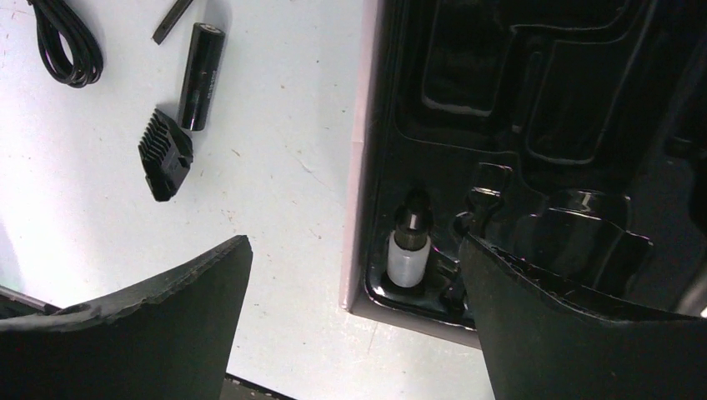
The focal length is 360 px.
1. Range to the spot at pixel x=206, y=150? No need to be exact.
I'd say 10in.
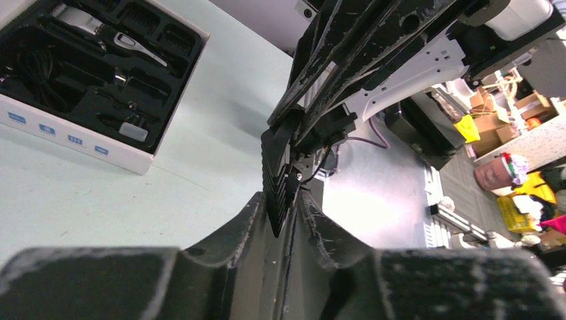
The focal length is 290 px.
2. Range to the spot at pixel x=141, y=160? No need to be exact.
I'd say 14in.
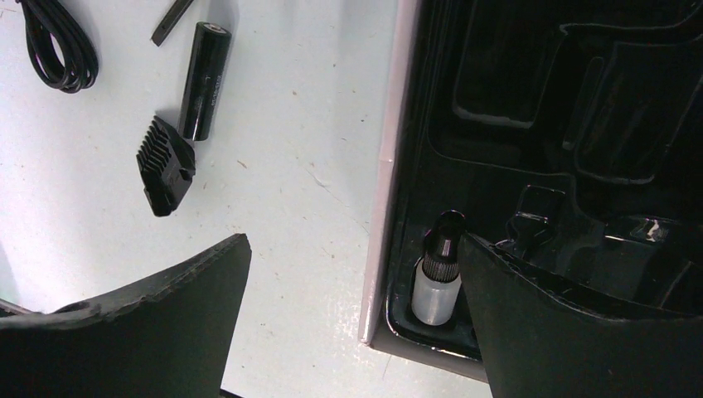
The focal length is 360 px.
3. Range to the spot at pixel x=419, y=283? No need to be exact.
I'd say 6in.
